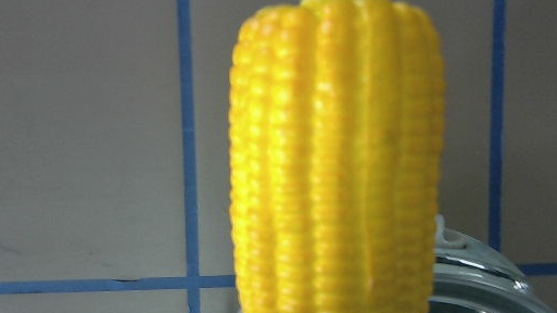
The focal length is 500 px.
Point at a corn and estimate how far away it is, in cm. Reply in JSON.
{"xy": [338, 85], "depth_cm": 10.4}
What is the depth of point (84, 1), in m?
0.383
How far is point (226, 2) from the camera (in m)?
0.384
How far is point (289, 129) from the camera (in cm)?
10.8
